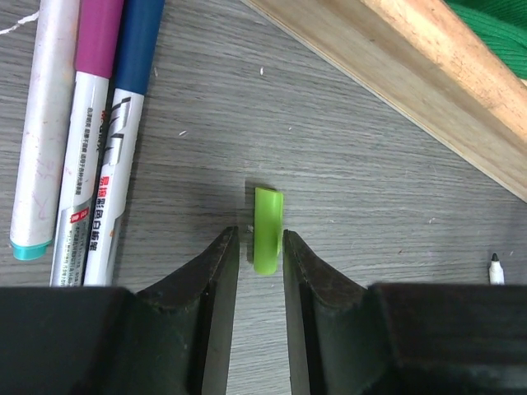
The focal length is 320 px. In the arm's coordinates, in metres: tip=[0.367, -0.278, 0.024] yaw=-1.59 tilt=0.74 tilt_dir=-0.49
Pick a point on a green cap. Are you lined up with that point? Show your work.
Green cap: at (268, 218)
Going straight down, the gripper lands at: (258, 235)
Offset right in the image ≈ 0.003 m
Offset up in the image ≈ 0.009 m
Image right, in the arm's axes = (cos(yaw), sin(yaw)) = (cos(-1.59), sin(-1.59)) = (-0.019, -1.000)
Image up, in the arm's axes = (-sin(yaw), cos(yaw)) = (1.000, -0.019)
Move = offset right × image right + offset up × image up = 0.003 × (-0.019, -1.000) + 0.009 × (1.000, -0.019) = (0.009, -0.003) m
Target = tip + move = (0.367, -0.278) + (0.009, -0.003) = (0.376, -0.281) m
Length of the move = √(0.009² + (-0.003)²) = 0.009 m
Lined up (within 0.02 m)? 0.009 < 0.02, so yes
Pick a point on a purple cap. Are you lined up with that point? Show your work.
Purple cap: at (99, 33)
Going straight down, the gripper lands at: (258, 235)
Offset right in the image ≈ -0.059 m
Offset up in the image ≈ 0.079 m
Image right, in the arm's axes = (cos(yaw), sin(yaw)) = (cos(-1.59), sin(-1.59)) = (-0.019, -1.000)
Image up, in the arm's axes = (-sin(yaw), cos(yaw)) = (1.000, -0.019)
Move = offset right × image right + offset up × image up = -0.059 × (-0.019, -1.000) + 0.079 × (1.000, -0.019) = (0.080, 0.057) m
Target = tip + move = (0.367, -0.278) + (0.080, 0.057) = (0.447, -0.221) m
Length of the move = √(0.080² + 0.057²) = 0.098 m
Lined up (within 0.02 m)? 0.098 ≥ 0.02, so no
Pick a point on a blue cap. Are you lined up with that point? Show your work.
Blue cap: at (140, 41)
Going straight down, the gripper lands at: (258, 235)
Offset right in the image ≈ -0.047 m
Offset up in the image ≈ 0.078 m
Image right, in the arm's axes = (cos(yaw), sin(yaw)) = (cos(-1.59), sin(-1.59)) = (-0.019, -1.000)
Image up, in the arm's axes = (-sin(yaw), cos(yaw)) = (1.000, -0.019)
Move = offset right × image right + offset up × image up = -0.047 × (-0.019, -1.000) + 0.078 × (1.000, -0.019) = (0.079, 0.046) m
Target = tip + move = (0.367, -0.278) + (0.079, 0.046) = (0.446, -0.232) m
Length of the move = √(0.079² + 0.046²) = 0.091 m
Lined up (within 0.02 m)? 0.091 ≥ 0.02, so no
